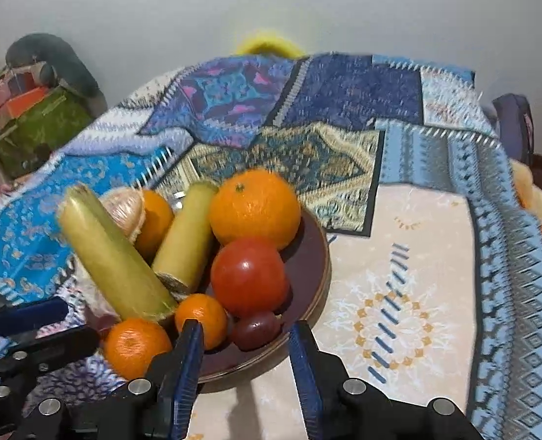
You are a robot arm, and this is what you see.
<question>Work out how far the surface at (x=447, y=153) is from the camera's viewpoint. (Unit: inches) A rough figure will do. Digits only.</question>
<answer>13</answer>
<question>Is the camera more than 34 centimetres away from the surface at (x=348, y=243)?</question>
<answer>no</answer>
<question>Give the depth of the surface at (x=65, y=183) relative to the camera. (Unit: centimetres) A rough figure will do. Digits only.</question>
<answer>34</answer>
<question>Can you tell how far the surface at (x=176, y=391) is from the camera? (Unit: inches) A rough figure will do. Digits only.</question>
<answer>3</answer>
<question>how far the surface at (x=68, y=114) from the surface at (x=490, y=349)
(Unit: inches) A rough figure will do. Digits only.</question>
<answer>68</answer>
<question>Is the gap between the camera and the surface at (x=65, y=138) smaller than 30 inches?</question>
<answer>no</answer>
